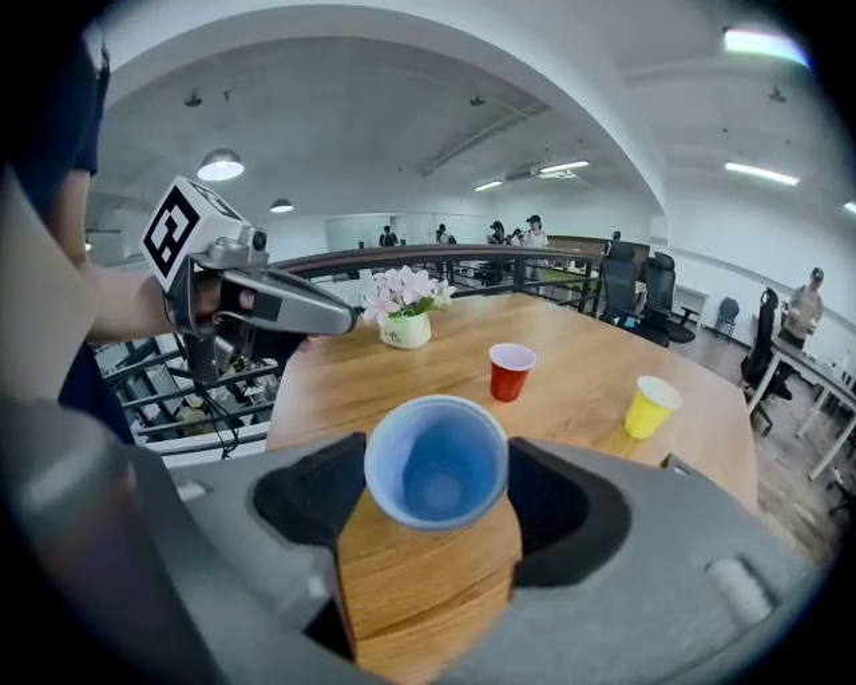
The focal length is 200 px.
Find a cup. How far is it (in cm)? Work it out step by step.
Location: (512, 360)
Endpoints: (512, 344), (512, 400)
Size in pixels = 400 - 344 = 56 px
Physical size ≈ 9.4 cm
Depth = focal length * physical size / size in pixels = 200 * 9.4 / 56 = 33.6 cm
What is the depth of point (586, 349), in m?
0.459
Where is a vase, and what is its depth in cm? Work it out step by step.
Location: (408, 332)
Endpoints: (380, 337), (430, 328)
Size in pixels = sqrt((430 - 380)^2 + (337 - 328)^2) = 51 px
Physical size ≈ 12.4 cm
Depth = focal length * physical size / size in pixels = 200 * 12.4 / 51 = 48.6 cm
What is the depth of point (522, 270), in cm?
112.1
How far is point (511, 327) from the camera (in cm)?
59.5
